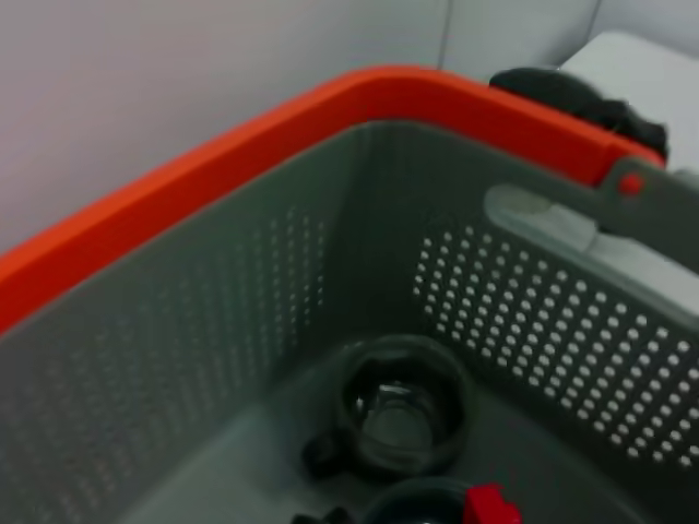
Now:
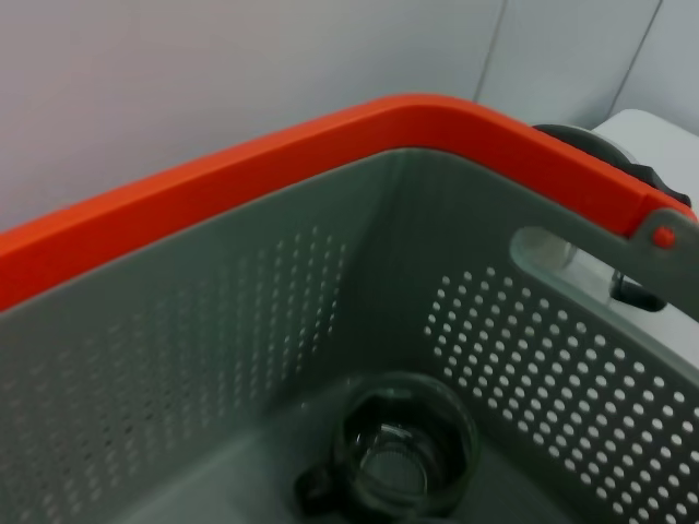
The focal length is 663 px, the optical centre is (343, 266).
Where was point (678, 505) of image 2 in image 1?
[672, 432]
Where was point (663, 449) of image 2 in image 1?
[653, 381]
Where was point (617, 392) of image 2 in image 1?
[603, 332]
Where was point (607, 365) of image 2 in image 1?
[591, 308]
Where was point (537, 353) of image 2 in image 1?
[523, 302]
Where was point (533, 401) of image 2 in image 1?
[525, 347]
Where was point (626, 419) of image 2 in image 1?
[614, 357]
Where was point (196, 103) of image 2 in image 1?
[151, 107]
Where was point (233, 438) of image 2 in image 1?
[241, 417]
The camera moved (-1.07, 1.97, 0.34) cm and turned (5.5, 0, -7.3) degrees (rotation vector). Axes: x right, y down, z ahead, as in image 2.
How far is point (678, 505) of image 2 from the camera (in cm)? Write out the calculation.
Match in image 1: (672, 432)
Lens distortion: small
Corrected for the turn = (672, 432) rotated by (-5.5, 0, 7.3) degrees = (654, 544)
Shift in y = 544 − 505 = 39 px
Pixels from centre = 544 − 266 = 278 px
Depth = (focal length × move down − pixels from centre × move ahead) / shift = (663 × 1.97 − 278 × 0.34) / 39 = (1306.11 − 94.52) / 39 = 1211.59 / 39 = 31.1 cm
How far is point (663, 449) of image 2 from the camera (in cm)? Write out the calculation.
Match in image 1: (653, 381)
Lens distortion: small
Corrected for the turn = (653, 381) rotated by (-5.5, 0, 7.3) degrees = (639, 488)
Shift in y = 488 − 449 = 39 px
Pixels from centre = 488 − 266 = 222 px
Depth = (focal length × move down − pixels from centre × move ahead) / shift = (663 × 1.97 − 222 × 0.34) / 39 = (1306.11 − 75.48) / 39 = 1230.63 / 39 = 31.6 cm
